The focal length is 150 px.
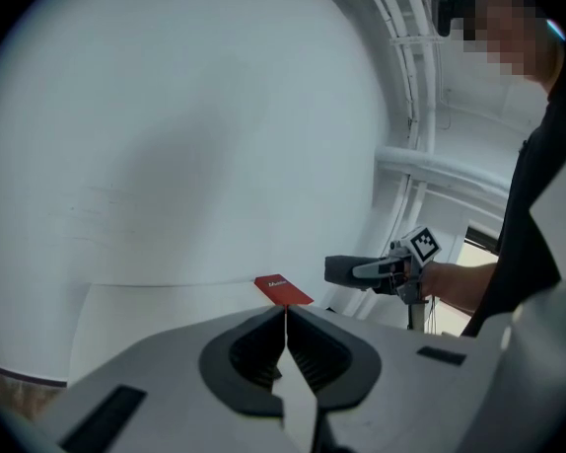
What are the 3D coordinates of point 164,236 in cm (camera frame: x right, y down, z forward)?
(-36.7, 2.7, 38.8)

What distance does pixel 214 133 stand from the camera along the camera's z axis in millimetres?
393

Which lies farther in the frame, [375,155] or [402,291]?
[375,155]

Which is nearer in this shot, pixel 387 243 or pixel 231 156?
pixel 231 156

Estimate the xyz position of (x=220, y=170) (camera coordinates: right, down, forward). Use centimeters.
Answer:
(-20.2, -18.4, 44.8)

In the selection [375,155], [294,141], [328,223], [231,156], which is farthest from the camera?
[375,155]

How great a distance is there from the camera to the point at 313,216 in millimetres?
863

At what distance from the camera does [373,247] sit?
58.87 inches

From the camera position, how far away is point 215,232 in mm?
505

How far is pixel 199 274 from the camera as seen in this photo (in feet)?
1.66

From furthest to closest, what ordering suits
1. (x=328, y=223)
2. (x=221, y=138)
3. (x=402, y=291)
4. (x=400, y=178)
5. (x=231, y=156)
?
(x=400, y=178) → (x=328, y=223) → (x=231, y=156) → (x=221, y=138) → (x=402, y=291)

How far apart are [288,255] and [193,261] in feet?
1.62

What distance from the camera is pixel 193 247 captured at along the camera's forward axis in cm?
46.5

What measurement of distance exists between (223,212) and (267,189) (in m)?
0.20

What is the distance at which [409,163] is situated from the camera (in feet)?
3.45

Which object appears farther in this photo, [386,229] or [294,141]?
[386,229]

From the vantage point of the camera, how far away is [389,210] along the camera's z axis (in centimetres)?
149.0

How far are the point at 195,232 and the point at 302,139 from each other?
0.59 meters

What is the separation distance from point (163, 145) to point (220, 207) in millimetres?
259

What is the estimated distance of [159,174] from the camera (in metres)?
0.33

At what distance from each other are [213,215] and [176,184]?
15.6 cm

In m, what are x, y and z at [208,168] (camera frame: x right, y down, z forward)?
(-0.231, -0.183, 0.420)

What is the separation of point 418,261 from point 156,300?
0.68 m
